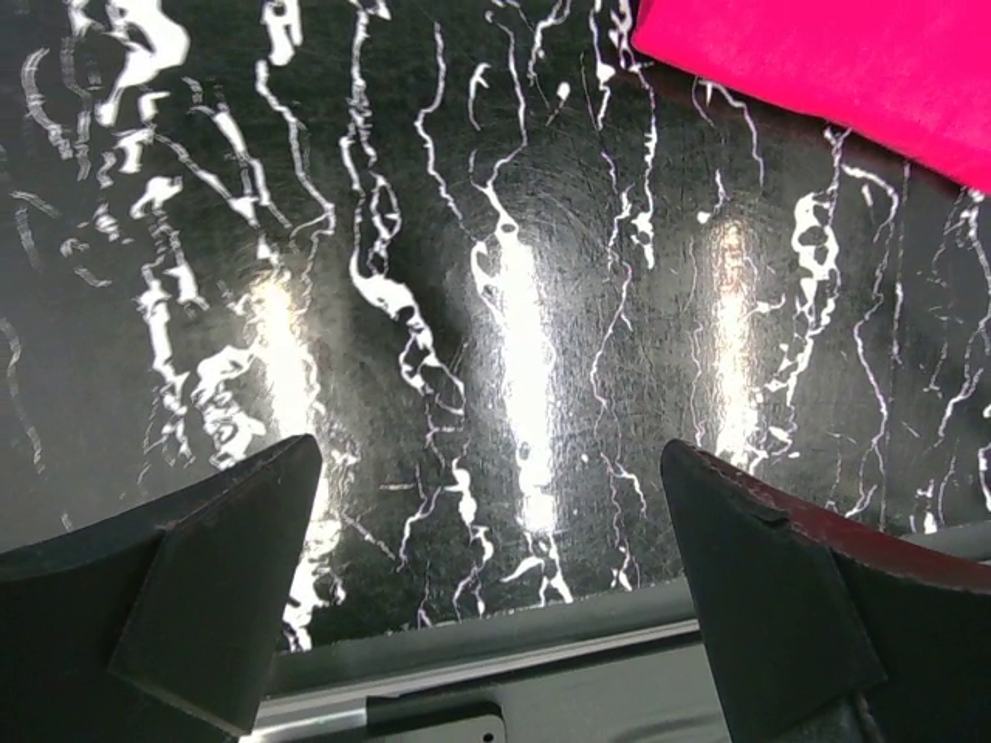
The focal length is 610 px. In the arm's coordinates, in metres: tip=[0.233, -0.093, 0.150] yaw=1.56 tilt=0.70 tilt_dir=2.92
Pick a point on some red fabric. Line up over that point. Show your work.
Red fabric: pixel (895, 70)
Going straight down, the gripper lands at: (440, 361)
Error right in the picture ~ 0.203 m
Error up in the picture ~ 0.136 m
Picture right, in the arm's axes = (cos(yaw), sin(yaw)) = (cos(1.56), sin(1.56)) = (0.011, 1.000)
Picture up, in the arm's axes = (-sin(yaw), cos(yaw)) = (-1.000, 0.011)
Move = error right * picture right + error up * picture up = 0.203 * (0.011, 1.000) + 0.136 * (-1.000, 0.011) = (-0.134, 0.204) m
New position = tip + move = (0.233, -0.093) + (-0.134, 0.204) = (0.099, 0.111) m
Length of the move = sqrt((-0.134)**2 + 0.204**2) = 0.244 m
Lined up before the move (within 0.02 m)? 0.244 >= 0.02, so no
